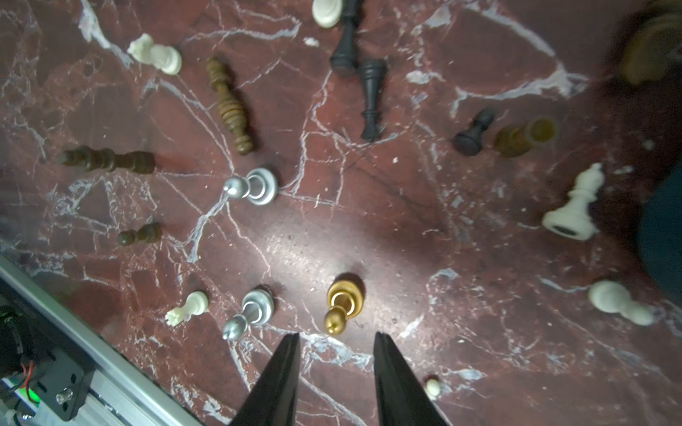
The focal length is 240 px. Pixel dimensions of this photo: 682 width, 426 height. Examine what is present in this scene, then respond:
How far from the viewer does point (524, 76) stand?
0.133m

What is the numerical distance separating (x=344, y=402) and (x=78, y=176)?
301 millimetres

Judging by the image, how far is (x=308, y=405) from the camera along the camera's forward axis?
0.616 ft

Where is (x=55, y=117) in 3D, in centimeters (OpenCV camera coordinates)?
(-26.2, -8.1, 22.4)

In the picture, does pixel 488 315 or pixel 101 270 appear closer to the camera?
pixel 488 315

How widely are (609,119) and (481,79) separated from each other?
0.218ft

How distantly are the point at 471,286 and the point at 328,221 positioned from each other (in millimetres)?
100

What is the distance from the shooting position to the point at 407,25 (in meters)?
0.145

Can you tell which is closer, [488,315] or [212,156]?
[488,315]

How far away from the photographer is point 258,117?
175 mm

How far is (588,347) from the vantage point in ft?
0.454

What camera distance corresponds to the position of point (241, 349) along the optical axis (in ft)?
0.650

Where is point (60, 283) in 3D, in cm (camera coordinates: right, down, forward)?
(-28.1, 7.1, 24.5)

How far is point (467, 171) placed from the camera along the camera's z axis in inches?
5.71

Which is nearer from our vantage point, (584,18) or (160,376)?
(584,18)

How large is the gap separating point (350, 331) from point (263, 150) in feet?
0.454

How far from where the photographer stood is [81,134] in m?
0.219

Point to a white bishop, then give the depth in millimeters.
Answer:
(575, 206), 125 millimeters

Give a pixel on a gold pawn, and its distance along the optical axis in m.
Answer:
(342,302), 0.157 m
